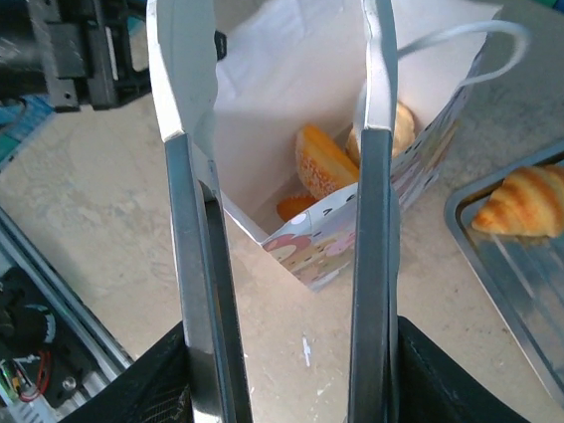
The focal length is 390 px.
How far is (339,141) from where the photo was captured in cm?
47.0

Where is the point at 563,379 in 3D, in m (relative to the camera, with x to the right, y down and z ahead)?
(0.286, 0.171, 0.391)

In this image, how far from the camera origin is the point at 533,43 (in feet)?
1.651

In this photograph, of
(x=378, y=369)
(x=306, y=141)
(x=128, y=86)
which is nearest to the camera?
(x=378, y=369)

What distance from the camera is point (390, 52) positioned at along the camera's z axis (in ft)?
0.330

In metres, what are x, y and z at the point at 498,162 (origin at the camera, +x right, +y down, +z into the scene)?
(0.265, -0.059, 0.467)

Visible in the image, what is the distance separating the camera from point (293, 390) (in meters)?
0.440

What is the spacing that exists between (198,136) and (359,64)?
0.327 meters

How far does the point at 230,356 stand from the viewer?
0.084 meters

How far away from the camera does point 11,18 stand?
8.25 inches

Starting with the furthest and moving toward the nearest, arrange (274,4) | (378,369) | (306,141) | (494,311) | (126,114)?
(126,114) > (494,311) > (306,141) > (274,4) > (378,369)

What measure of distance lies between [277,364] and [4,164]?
0.538 m

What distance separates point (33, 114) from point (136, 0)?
0.574 meters

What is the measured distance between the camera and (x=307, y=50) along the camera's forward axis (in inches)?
12.90

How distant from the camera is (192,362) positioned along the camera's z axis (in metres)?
0.080

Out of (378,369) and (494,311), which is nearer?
(378,369)

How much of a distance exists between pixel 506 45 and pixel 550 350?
0.384 m

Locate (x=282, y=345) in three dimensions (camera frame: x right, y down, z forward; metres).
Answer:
(0.001, 0.156, 0.456)

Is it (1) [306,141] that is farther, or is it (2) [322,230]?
(1) [306,141]

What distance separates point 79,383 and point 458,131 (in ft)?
1.865

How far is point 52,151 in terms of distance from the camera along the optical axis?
23.93 inches

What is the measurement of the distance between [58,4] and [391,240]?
0.695 feet

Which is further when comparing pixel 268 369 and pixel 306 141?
pixel 268 369
